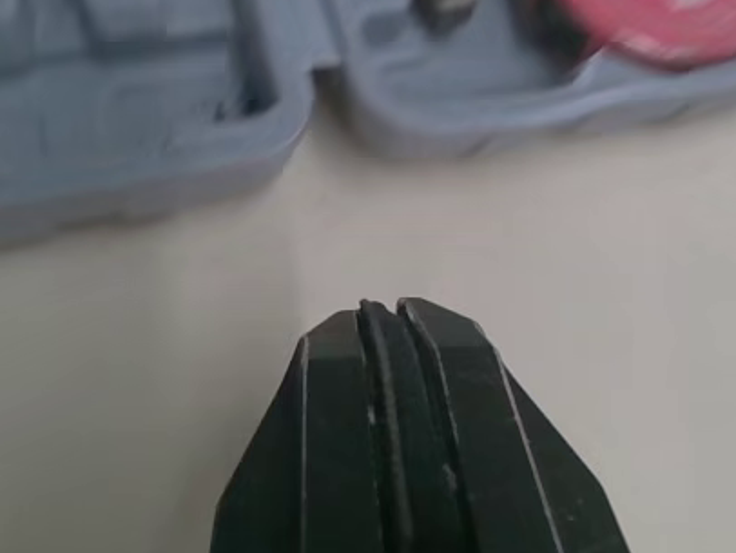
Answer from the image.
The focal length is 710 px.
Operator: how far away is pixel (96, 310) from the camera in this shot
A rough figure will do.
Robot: 13cm.
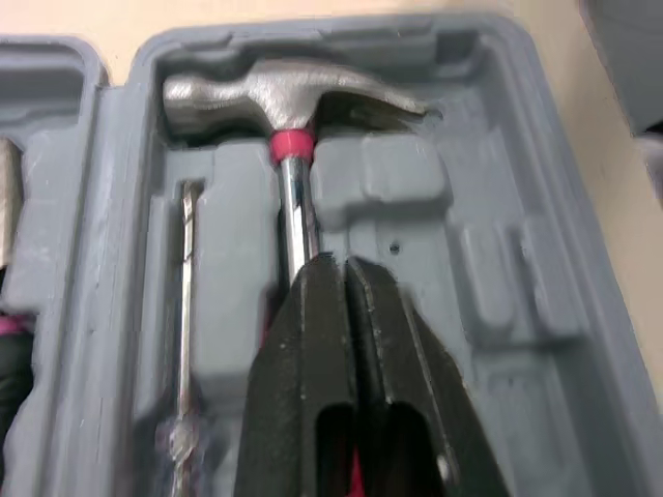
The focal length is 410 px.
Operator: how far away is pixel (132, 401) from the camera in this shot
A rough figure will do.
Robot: 9cm.
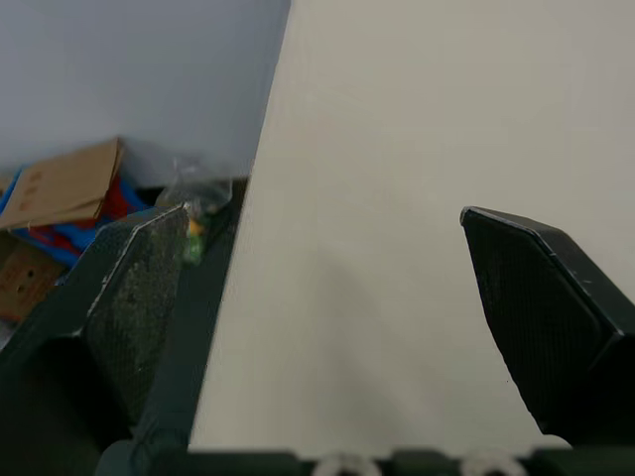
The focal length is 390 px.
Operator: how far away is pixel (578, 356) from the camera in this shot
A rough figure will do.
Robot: 6cm.
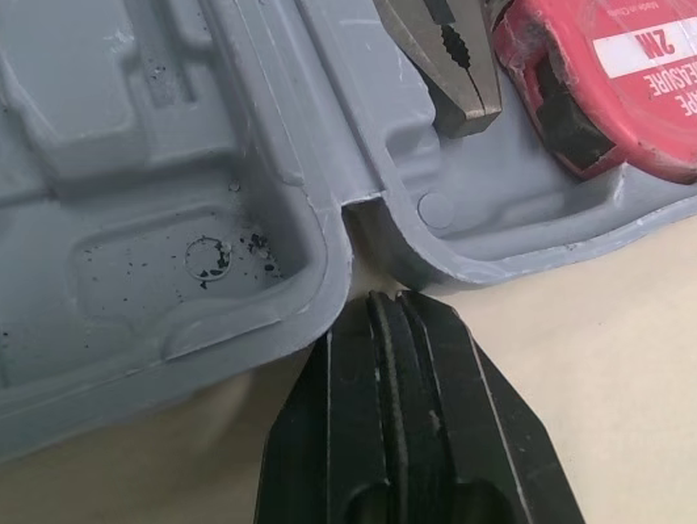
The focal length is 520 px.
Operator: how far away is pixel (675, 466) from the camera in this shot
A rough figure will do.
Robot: 11cm.
